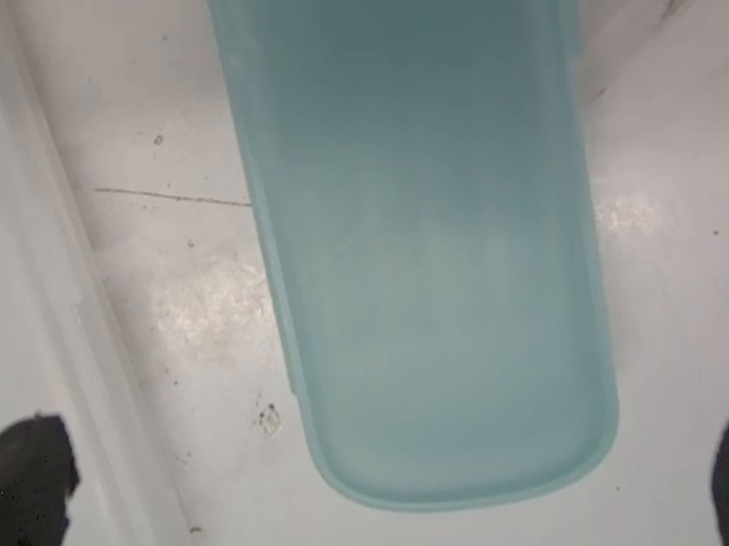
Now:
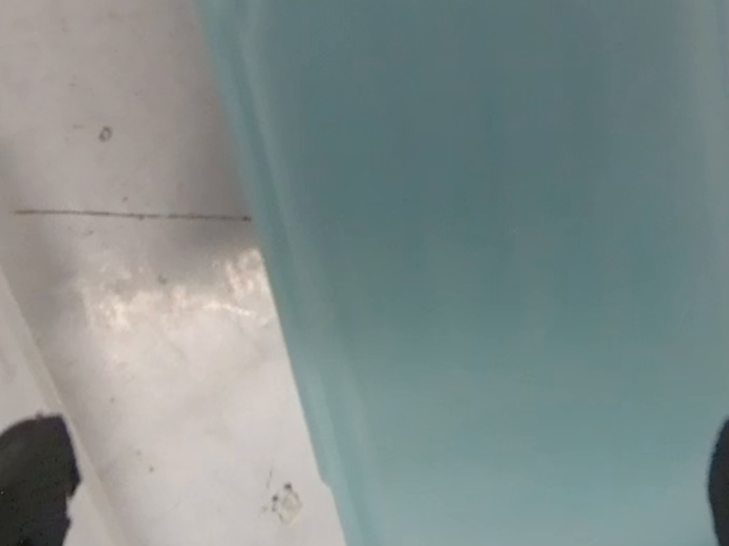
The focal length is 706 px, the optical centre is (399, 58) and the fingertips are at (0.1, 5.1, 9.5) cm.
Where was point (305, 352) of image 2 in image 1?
[285, 305]
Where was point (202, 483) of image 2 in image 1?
[211, 398]
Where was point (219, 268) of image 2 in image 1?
[229, 239]
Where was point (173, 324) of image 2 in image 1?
[196, 276]
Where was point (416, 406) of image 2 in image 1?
[358, 348]
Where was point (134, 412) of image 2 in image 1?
[166, 339]
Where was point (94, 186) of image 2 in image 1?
[149, 175]
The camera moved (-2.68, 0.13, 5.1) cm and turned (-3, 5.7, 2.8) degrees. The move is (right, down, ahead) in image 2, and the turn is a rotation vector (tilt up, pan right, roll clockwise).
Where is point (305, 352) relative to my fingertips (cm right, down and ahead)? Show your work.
In image 1: (285, 305)
Lens distortion: small
Corrected for the turn = (285, 305) rotated by (3, -5.7, -2.8) degrees = (226, 276)
Parallax in x = 226 − 305 = -79 px
Pixels from centre = 226 − 399 = -173 px
Depth = (focal length × move right − pixels from centre × move ahead) / parallax = (706 × (-2.68) − (-173) × 5.1) / (-79) = (-1892.08 − (-882.3)) / (-79) = -1009.78 / (-79) = 12.8 cm
Right of the camera ≈ -1.7 cm
Down from the camera ≈ 5.0 cm
From the fingertips = (right, down, depth) − fingertips = (-1.7, 5.0, 12.8) − (0.1, 5.1, 9.5) = (-1.8, -0.1, 3.3) cm
Between the fingers? no
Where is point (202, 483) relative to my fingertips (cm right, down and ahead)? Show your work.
In image 1: (211, 398)
Lens distortion: small
Corrected for the turn = (211, 398) rotated by (3, -5.7, -2.8) degrees = (155, 374)
Parallax in y = 374 − 483 = -109 px
Pixels from centre = 374 − 58 = 316 px
Depth = (focal length × move down − pixels from centre × move ahead) / parallax = (706 × 0.13 − 316 × 5.1) / (-109) = (91.78 − 1611.6) / (-109) = -1519.82 / (-109) = 13.9 cm
Right of the camera ≈ -3.9 cm
Down from the camera ≈ 7.8 cm
From the fingertips = (right, down, depth) − fingertips = (-3.9, 7.8, 13.9) − (0.1, 5.1, 9.5) = (-4.0, 2.7, 4.4) cm
Between the fingers? no
